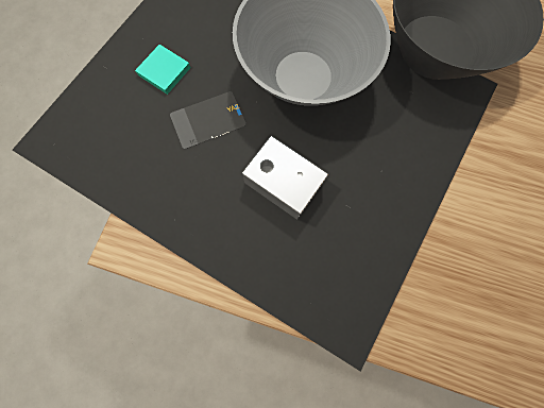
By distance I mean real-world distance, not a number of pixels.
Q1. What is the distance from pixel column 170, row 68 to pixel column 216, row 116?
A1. 0.088 metres

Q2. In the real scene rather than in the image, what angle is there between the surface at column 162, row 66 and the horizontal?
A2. 0°

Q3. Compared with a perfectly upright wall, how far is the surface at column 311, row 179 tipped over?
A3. 90°

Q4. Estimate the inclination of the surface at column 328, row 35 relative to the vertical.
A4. 35°

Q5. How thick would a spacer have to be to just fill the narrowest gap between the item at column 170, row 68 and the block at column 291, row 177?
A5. 0.154 metres

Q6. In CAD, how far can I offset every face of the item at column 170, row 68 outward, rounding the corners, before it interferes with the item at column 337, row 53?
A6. 0.088 metres

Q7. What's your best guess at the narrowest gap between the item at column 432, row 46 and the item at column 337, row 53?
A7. 0.016 metres

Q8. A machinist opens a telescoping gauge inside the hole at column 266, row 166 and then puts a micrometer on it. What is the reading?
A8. 0.016 metres

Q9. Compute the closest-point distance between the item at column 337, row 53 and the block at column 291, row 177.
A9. 0.041 metres

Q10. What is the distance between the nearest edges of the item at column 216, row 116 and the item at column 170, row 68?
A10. 0.027 metres

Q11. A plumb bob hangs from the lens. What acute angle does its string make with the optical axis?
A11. 13°

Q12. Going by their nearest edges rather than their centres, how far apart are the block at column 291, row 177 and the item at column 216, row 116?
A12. 0.045 metres

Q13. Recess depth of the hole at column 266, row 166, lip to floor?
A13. 0.019 metres

